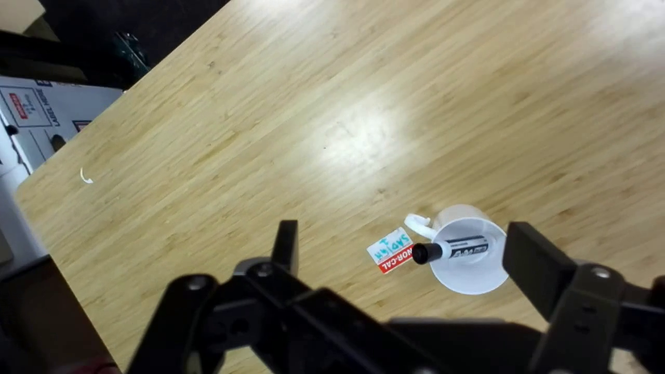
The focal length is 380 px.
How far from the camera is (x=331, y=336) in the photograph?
0.083 meters

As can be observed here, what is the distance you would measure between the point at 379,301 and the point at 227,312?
1.241 feet

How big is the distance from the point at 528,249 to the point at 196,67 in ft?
1.450

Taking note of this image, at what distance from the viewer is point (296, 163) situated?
1.507 ft

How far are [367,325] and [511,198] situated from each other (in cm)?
37.5

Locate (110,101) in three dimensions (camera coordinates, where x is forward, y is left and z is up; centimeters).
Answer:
(88.0, 51.1, 20.1)

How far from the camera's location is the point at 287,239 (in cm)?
13.7

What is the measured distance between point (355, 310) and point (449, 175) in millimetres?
355

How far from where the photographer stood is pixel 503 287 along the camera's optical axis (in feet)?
1.405

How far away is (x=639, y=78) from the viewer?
0.367m

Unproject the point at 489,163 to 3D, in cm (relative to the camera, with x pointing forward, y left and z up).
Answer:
(41.0, -16.9, 2.7)

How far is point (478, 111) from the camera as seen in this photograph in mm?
404

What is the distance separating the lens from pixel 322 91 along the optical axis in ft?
1.437

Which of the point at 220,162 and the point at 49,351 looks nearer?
the point at 220,162

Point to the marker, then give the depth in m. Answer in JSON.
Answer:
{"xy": [457, 249], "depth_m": 0.346}

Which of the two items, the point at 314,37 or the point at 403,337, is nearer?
the point at 403,337

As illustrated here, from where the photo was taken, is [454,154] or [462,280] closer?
[462,280]

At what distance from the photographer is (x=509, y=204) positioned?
41.2cm
